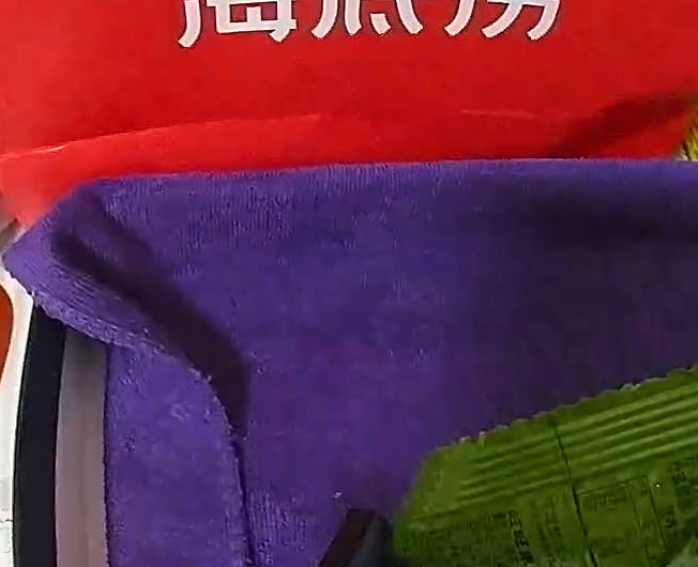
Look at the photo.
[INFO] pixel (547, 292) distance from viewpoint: 0.198 m.
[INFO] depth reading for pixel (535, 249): 0.200 m.
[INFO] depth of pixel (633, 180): 0.189 m.
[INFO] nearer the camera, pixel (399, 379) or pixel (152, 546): Pixel (152, 546).
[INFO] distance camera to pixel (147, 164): 0.182 m.
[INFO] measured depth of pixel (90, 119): 0.168 m.
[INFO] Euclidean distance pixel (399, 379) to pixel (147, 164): 0.096 m.
